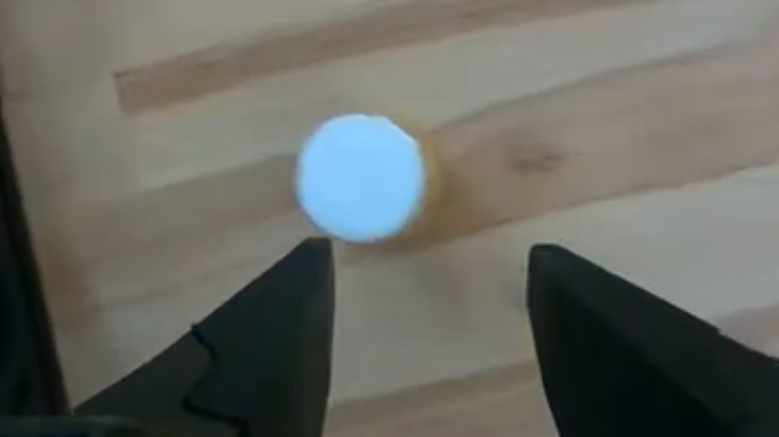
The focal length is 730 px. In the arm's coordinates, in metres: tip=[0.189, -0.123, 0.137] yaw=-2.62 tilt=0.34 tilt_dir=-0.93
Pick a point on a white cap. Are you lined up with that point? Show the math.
White cap: at (364, 177)
Spot straight below the gripper: (422, 233)
Offset right in the image: about -0.012 m
Offset up in the image: about 0.011 m
Image right, in the arm's axes = (cos(yaw), sin(yaw)) = (cos(-2.62), sin(-2.62)) = (-0.867, -0.498)
Image up, in the arm's axes = (-sin(yaw), cos(yaw)) = (0.498, -0.867)
Move = offset right * image right + offset up * image up = -0.012 * (-0.867, -0.498) + 0.011 * (0.498, -0.867) = (0.016, -0.004) m
Target = tip + move = (0.189, -0.123) + (0.016, -0.004) = (0.205, -0.127) m
Distance to move = sqrt(0.016^2 + (-0.004)^2) = 0.016 m
Lined up (within 0.02 m)? 0.016 < 0.02, so yes
